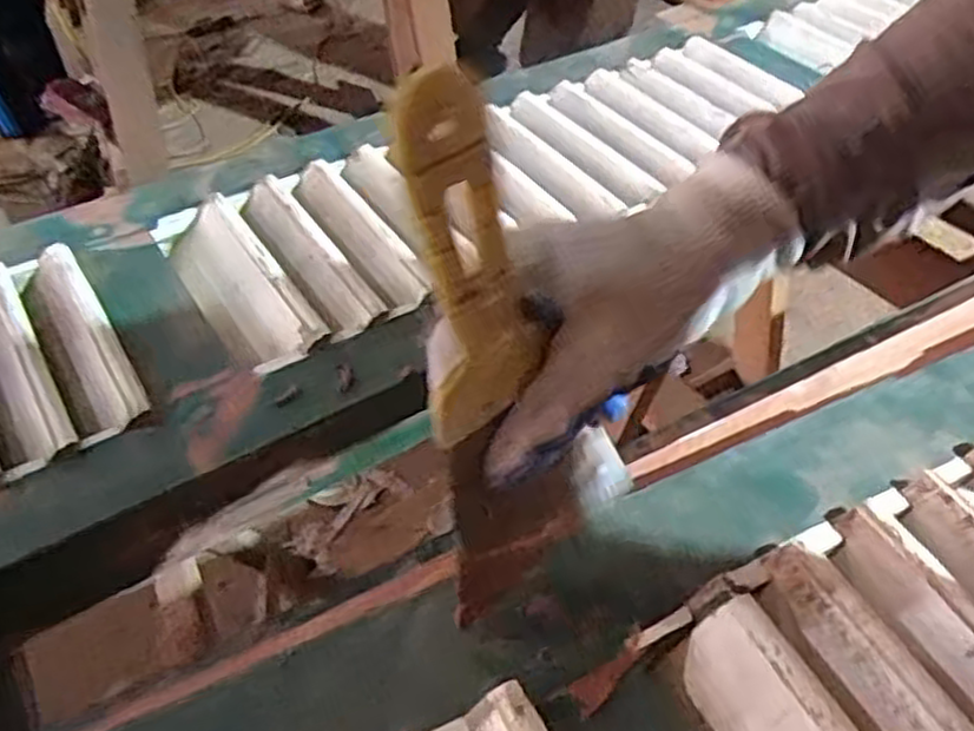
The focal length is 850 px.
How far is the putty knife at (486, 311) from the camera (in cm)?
30.0
